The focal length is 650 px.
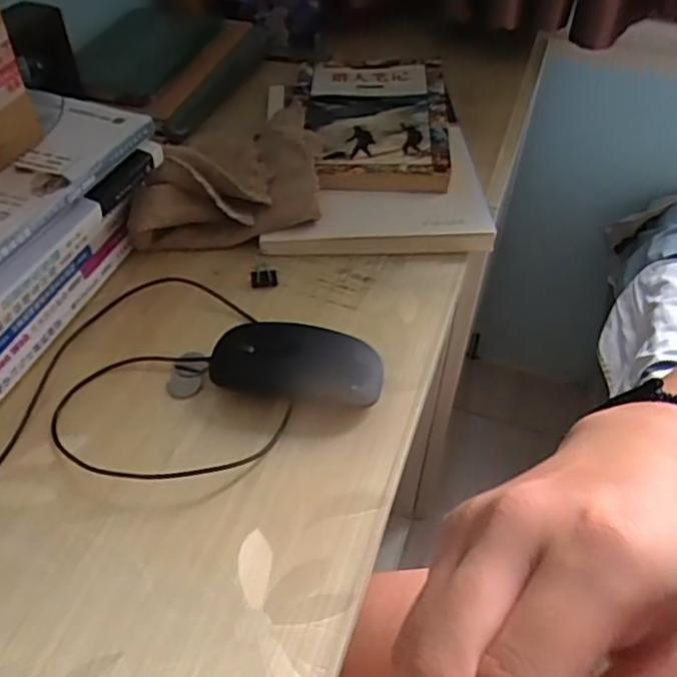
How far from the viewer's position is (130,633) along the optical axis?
1.056ft

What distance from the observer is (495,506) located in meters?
0.179

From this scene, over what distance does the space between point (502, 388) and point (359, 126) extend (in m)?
0.853

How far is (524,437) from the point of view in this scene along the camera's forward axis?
125.8cm

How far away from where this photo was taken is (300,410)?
0.406 metres

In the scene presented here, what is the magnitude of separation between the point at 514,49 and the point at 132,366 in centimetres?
61.9

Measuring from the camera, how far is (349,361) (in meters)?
0.417

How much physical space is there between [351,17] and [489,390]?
30.90 inches

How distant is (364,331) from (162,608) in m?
0.225

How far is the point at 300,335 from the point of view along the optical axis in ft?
1.403

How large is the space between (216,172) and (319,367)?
19.7 centimetres

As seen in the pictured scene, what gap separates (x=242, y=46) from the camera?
2.539 feet

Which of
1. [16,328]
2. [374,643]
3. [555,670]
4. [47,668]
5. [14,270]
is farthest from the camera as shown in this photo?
[374,643]

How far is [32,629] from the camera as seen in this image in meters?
0.320

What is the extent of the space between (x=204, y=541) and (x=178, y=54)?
1.901ft

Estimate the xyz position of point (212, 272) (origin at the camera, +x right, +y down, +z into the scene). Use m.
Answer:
(-0.099, -0.052, 0.513)

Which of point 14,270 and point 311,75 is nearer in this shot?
point 14,270

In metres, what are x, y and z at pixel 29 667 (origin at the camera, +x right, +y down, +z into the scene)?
(-0.146, 0.156, 0.308)

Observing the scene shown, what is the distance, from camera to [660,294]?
87.0 centimetres

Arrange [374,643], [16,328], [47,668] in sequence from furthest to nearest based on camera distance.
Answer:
[374,643]
[16,328]
[47,668]

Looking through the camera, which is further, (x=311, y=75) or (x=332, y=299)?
(x=311, y=75)

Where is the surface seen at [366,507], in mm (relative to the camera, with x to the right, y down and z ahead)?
(16, 97, 372)

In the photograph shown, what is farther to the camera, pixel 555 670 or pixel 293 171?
pixel 293 171
